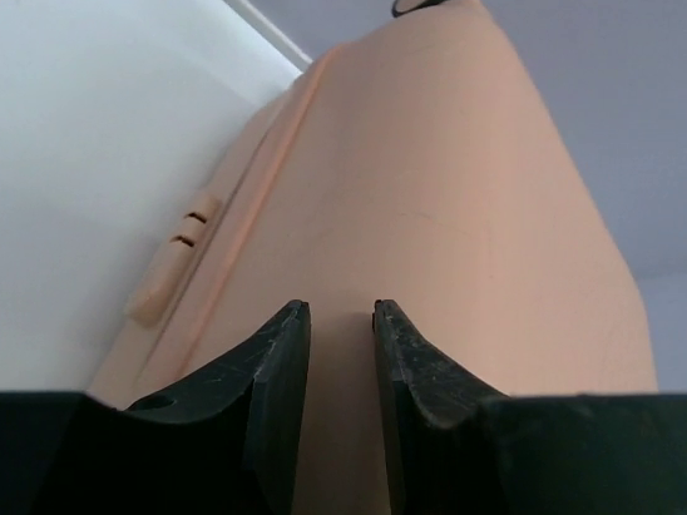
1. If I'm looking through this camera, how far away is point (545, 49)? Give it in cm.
Estimated at 48.3 cm.
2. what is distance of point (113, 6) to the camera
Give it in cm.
Roughly 34.4 cm from the viewpoint.
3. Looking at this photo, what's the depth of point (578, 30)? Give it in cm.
Close to 46.0 cm.
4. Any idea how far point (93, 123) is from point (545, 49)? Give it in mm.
Roughly 419 mm.
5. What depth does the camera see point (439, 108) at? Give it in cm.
About 20.2 cm from the camera.
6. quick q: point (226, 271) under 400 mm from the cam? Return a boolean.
True
